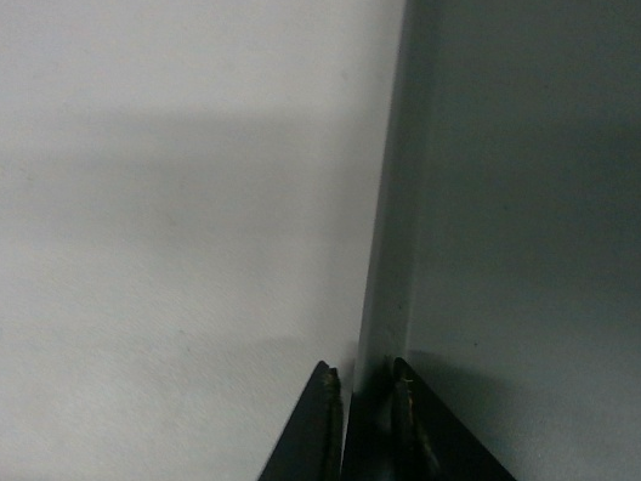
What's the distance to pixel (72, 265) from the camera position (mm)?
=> Approx. 121 mm.
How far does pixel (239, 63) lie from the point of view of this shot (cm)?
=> Approx. 13.1 cm.
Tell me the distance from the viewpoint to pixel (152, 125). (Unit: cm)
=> Approx. 12.9 cm.
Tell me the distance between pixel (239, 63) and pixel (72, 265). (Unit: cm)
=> Approx. 6.7 cm.
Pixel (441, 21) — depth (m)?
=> Approx. 0.125 m.
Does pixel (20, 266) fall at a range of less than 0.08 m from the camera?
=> No.
